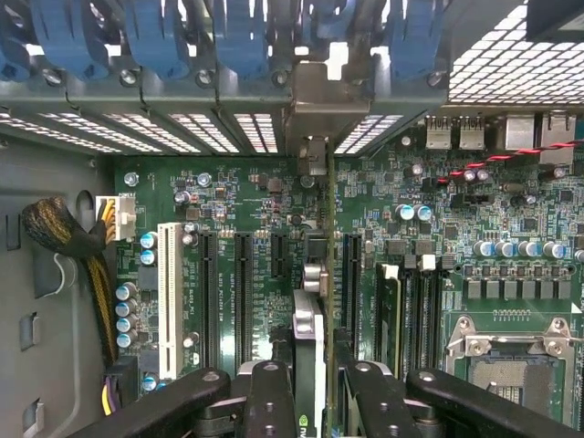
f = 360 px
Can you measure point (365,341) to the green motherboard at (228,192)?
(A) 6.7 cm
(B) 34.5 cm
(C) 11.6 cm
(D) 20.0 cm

C

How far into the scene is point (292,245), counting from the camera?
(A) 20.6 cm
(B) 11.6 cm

A

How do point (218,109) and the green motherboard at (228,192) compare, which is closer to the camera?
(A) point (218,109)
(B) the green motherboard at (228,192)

A

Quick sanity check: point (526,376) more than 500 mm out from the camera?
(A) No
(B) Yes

A

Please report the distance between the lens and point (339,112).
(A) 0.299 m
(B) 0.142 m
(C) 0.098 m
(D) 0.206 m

C

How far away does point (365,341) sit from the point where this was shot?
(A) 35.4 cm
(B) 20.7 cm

B

